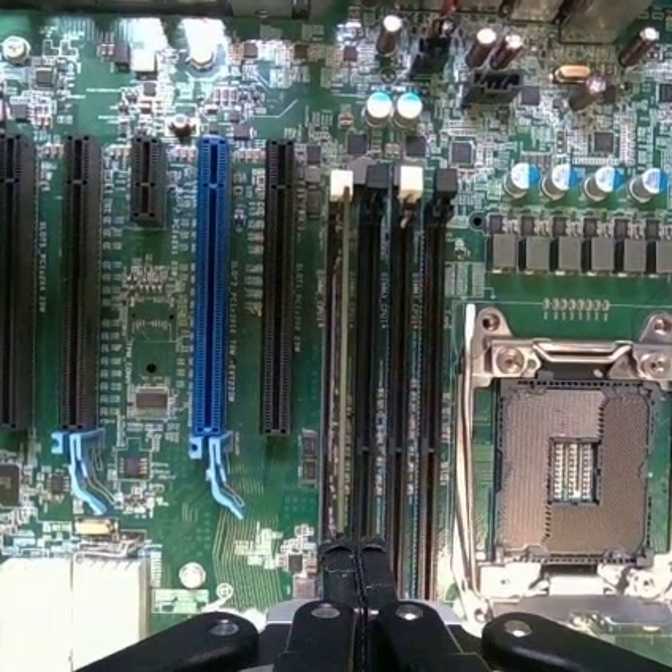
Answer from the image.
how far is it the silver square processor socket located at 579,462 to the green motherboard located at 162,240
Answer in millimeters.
150 mm

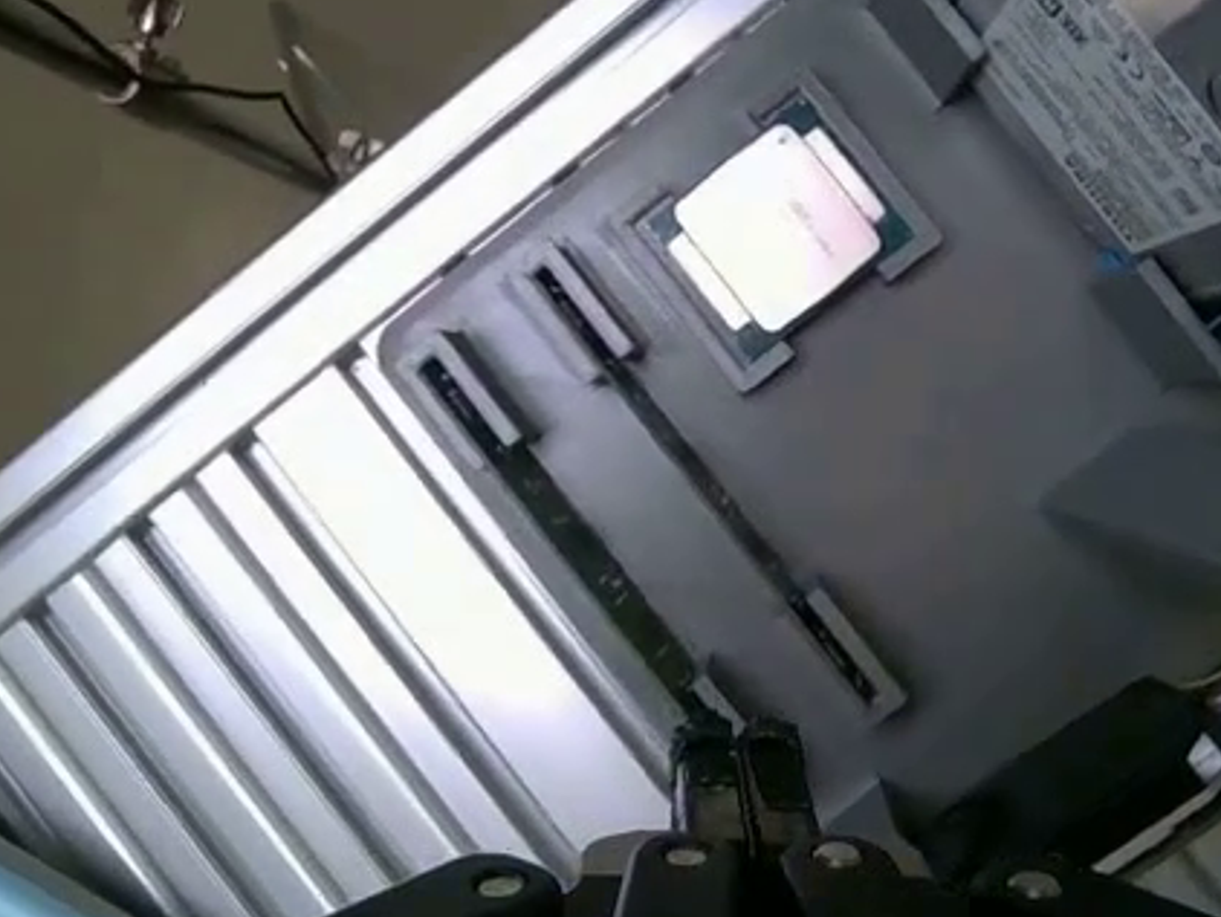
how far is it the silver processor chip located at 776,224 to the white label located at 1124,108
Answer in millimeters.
89 mm

